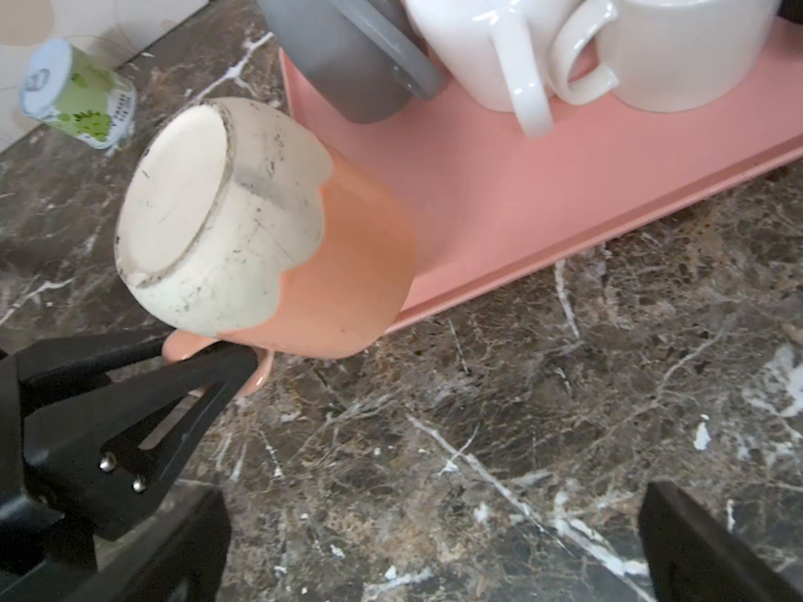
Viewing this image upside down (turned, not mirrored), which side of the speckled cream-and-orange ceramic mug at pixel (264, 243) is the handle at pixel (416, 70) on, right or left?
Answer:
left
In a Cartesian frame with y pointing up over the image, would subtracting the y of the handle from the y of the speckled cream-and-orange ceramic mug at pixel (264, 243) give a positive or negative number?
Answer:
negative
Suppose a haze effect is added that grows stronger toward the top of the picture; which of the handle or the speckled cream-and-orange ceramic mug at pixel (264, 243) looks hazier?
Answer:
the handle
To fix the centring error on the speckled cream-and-orange ceramic mug at pixel (264, 243), should the camera be rotated right or left?
Answer:
left
If a fog effect that thickens with distance were added to this image, which of the speckled cream-and-orange ceramic mug at pixel (264, 243) or the grey mug at pixel (331, 7) would stay more clearly visible?
Answer:
the speckled cream-and-orange ceramic mug
